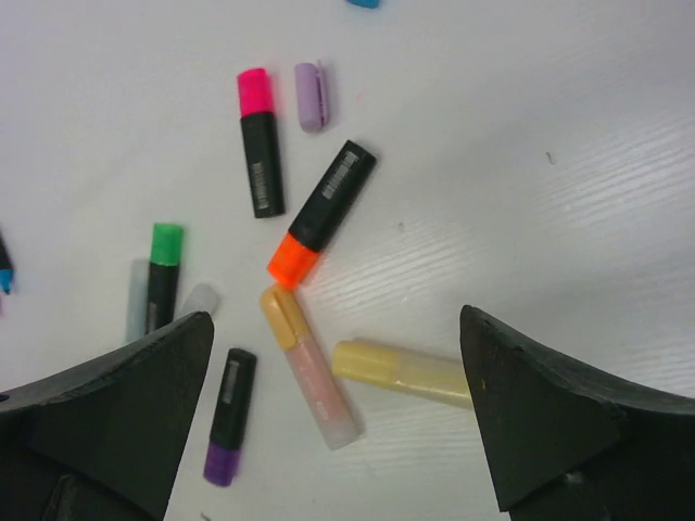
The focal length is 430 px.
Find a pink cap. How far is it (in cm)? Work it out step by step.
Pixel: (254, 80)
Opposite edges: (251, 70), (257, 112)
Span in pixels = √((257 − 251)² + (112 − 70)²) = 42 px
Physical span ≈ 3.1 cm
Depth = focal length × physical span ÷ span in pixels = 430 × 3.1 ÷ 42 = 31.7 cm
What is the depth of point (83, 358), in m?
0.43
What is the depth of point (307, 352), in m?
0.29
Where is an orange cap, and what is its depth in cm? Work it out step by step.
Pixel: (293, 261)
Opposite edges: (275, 253), (307, 274)
Span in pixels = √((307 − 275)² + (274 − 253)²) = 38 px
Physical span ≈ 2.6 cm
Depth = focal length × physical span ÷ span in pixels = 430 × 2.6 ÷ 38 = 29.4 cm
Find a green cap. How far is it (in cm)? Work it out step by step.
Pixel: (167, 236)
Opposite edges: (164, 265), (169, 224)
Span in pixels = √((169 − 164)² + (265 − 224)²) = 41 px
Physical span ≈ 3.4 cm
Depth = focal length × physical span ÷ span in pixels = 430 × 3.4 ÷ 41 = 35.7 cm
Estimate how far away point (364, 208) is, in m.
0.28
